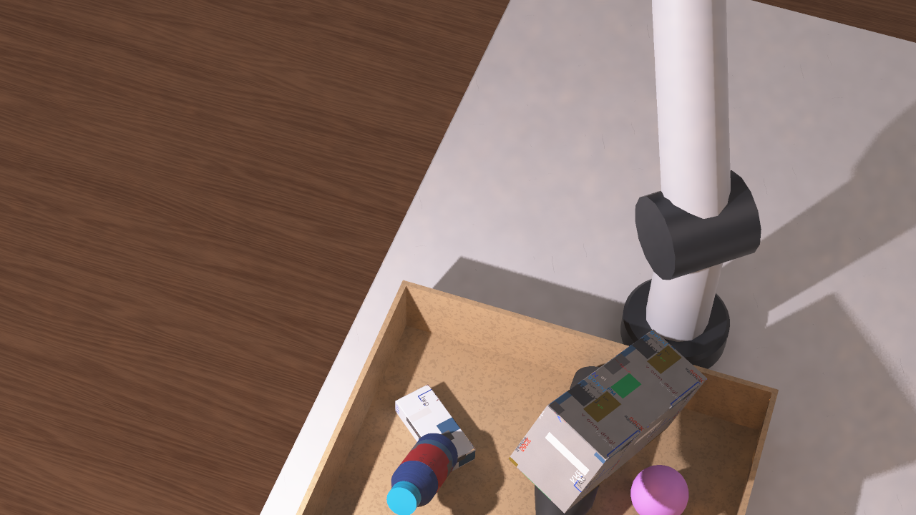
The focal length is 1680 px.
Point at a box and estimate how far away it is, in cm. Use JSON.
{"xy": [606, 420], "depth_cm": 152.2}
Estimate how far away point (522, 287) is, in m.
1.843
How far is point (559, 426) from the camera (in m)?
1.500
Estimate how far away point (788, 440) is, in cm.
173.2
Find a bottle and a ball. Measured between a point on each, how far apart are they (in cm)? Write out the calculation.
Bottle: at (421, 473), depth ≈ 159.5 cm
Ball: at (659, 491), depth ≈ 162.7 cm
Offset in the image plane ≈ 23.0 cm
Depth offset = 162.7 − 159.5 = 3.2 cm
Total distance = √(offset in the image plane² + depth offset²) = √(23.0² + 3.2²) = 23.2 cm
